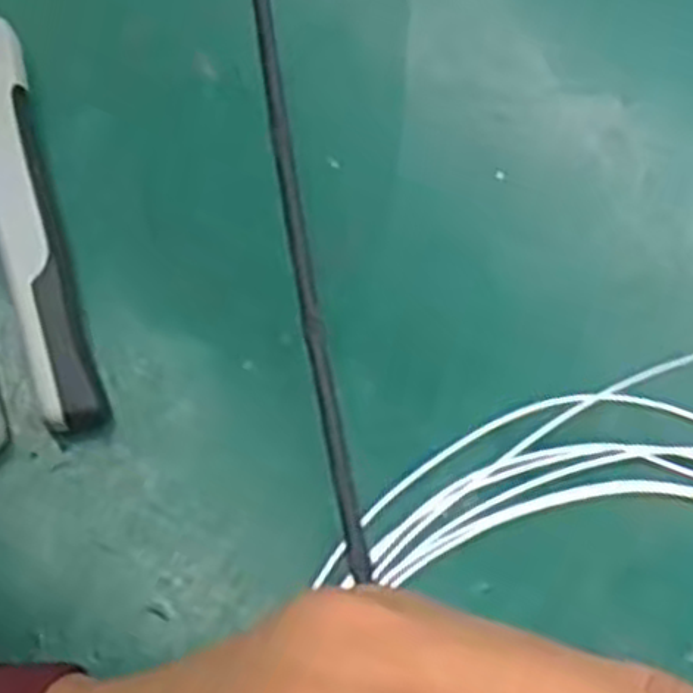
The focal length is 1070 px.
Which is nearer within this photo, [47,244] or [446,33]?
[47,244]

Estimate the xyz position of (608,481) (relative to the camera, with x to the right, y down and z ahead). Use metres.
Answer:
(0.072, 0.038, 0.303)

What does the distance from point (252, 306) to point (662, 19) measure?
0.161 metres

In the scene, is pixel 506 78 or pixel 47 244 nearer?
pixel 47 244

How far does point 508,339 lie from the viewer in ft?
1.040

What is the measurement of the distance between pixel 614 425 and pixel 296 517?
93mm

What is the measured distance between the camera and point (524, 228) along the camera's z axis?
0.329 meters

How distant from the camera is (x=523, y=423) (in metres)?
0.305

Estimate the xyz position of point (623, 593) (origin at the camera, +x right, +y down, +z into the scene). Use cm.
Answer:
(7.5, 6.7, 29.6)

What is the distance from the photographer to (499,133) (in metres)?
0.337

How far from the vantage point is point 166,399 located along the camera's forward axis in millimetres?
299

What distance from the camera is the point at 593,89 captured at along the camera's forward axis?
0.345 m

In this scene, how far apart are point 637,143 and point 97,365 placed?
0.179 m

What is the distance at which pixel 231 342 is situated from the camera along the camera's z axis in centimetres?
30.8

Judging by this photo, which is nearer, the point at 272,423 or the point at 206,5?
the point at 272,423

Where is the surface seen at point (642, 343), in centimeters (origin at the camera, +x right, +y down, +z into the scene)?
(8.6, -0.1, 32.1)

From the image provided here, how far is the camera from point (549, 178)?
0.335 m

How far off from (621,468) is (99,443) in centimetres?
14.5

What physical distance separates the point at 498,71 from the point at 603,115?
35 millimetres

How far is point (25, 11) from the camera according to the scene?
1.058ft

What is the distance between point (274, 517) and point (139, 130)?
0.124m
